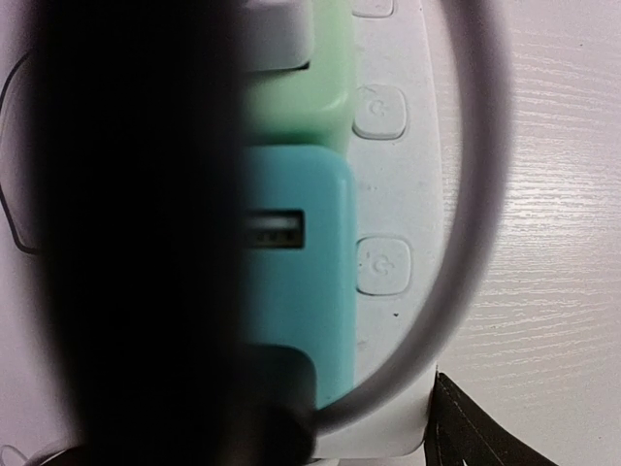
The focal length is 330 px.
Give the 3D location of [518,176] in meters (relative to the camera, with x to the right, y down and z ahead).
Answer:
(0.081, -0.019, 0.103)

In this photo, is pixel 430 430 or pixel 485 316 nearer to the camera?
pixel 430 430

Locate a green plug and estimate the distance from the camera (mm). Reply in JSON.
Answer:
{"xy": [302, 87], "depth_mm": 76}

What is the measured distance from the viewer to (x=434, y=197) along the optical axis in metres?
0.085

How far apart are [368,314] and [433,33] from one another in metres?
0.111

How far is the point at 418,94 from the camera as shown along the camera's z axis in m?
0.084

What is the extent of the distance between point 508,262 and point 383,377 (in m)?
0.062

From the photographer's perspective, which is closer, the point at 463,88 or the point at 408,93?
the point at 408,93

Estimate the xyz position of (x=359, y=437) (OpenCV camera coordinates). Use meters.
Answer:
(0.017, 0.062, 0.083)

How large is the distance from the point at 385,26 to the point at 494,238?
0.081 metres

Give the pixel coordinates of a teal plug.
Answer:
(302, 292)

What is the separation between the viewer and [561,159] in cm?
9.9

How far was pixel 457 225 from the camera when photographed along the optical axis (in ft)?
0.364

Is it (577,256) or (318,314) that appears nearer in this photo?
(318,314)

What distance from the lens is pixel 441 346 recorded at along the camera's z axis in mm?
101

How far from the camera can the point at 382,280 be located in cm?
8.7

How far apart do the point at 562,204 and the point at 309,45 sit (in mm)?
107

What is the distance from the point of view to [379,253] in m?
0.086

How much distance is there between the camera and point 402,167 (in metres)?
0.085
